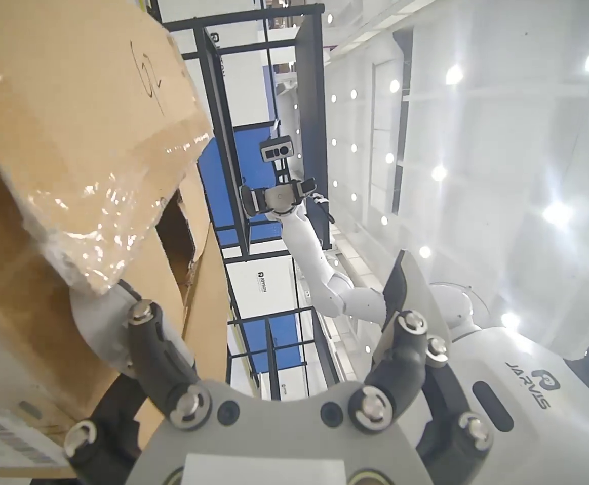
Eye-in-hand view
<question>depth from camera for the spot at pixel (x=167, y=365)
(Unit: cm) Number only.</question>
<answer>6.5</answer>
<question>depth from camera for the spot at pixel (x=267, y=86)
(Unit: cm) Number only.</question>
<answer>257.4</answer>
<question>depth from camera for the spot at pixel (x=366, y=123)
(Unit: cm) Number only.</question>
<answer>502.3</answer>
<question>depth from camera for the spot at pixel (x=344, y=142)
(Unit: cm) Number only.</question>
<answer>572.3</answer>
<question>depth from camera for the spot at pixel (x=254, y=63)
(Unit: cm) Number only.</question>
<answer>245.3</answer>
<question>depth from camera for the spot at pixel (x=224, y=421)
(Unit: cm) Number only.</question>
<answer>5.3</answer>
